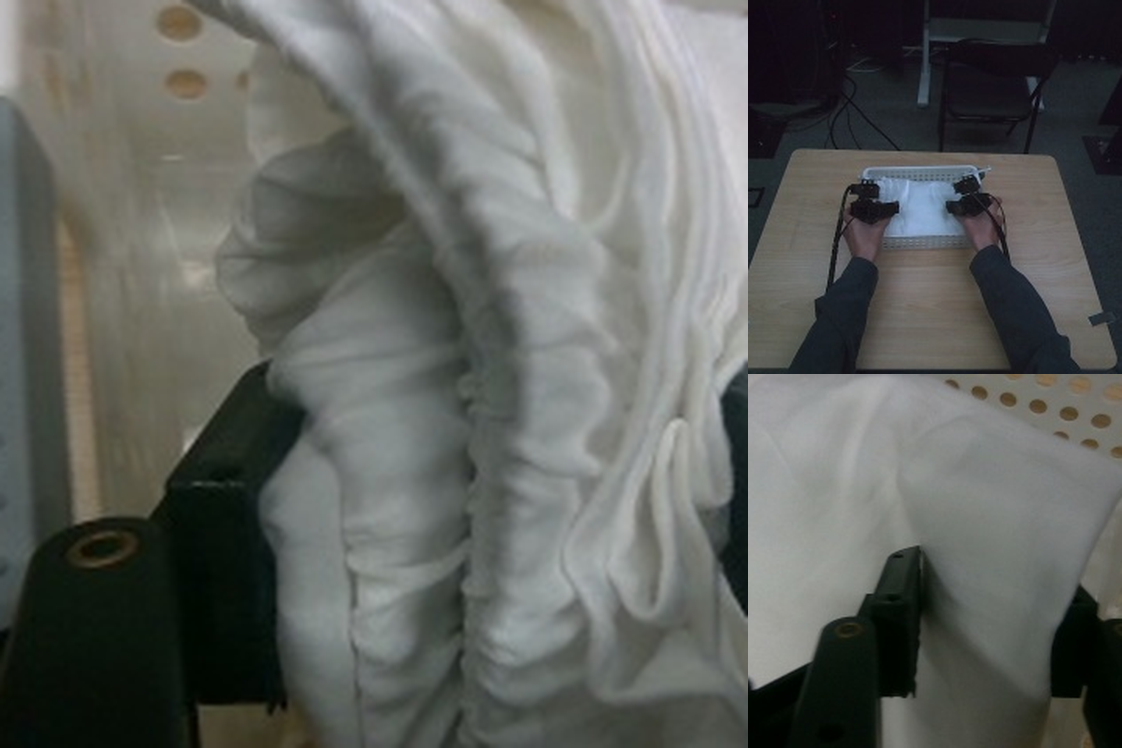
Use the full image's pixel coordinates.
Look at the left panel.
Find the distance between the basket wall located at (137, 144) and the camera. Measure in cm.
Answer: 17.8 centimetres
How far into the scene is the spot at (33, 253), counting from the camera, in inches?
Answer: 3.5 inches
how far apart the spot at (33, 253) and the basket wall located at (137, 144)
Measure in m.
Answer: 0.098 metres
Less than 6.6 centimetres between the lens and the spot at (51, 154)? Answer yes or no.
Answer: No
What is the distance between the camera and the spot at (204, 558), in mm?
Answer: 74 millimetres
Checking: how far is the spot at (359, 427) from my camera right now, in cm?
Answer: 7.4 centimetres
